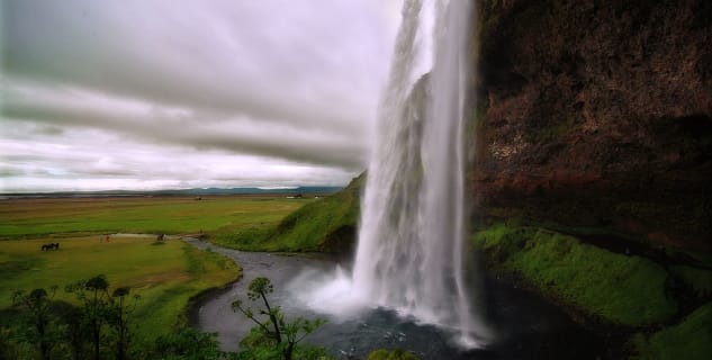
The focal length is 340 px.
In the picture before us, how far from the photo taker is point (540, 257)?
1093 inches

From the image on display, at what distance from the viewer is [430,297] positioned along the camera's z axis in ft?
76.3

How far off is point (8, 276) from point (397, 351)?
33369mm

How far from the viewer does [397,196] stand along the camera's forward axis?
98.3 ft

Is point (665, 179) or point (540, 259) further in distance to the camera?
point (540, 259)

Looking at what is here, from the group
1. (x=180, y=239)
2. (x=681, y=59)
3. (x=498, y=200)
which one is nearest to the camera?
(x=681, y=59)

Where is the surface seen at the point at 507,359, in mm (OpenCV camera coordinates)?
(6786, 8017, 15102)

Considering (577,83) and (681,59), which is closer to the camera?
(681,59)

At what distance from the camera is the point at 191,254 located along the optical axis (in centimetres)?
3978

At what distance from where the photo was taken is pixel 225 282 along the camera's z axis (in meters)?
28.8

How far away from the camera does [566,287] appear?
23.3m

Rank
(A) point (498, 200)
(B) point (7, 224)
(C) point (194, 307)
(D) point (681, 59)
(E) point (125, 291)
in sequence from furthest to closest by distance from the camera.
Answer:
(B) point (7, 224)
(A) point (498, 200)
(C) point (194, 307)
(D) point (681, 59)
(E) point (125, 291)

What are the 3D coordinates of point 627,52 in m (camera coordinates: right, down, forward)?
(14.03, -6.61, 17.48)

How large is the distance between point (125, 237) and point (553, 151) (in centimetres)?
6028

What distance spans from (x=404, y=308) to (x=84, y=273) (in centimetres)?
2757

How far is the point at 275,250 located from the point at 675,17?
4328 cm

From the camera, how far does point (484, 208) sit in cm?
3609

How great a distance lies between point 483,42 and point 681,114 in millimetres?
12997

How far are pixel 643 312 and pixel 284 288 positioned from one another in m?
23.5

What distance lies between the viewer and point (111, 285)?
26.7 meters

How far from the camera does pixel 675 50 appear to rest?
15.4 meters

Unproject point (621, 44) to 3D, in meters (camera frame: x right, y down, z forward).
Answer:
(13.89, -7.09, 17.69)
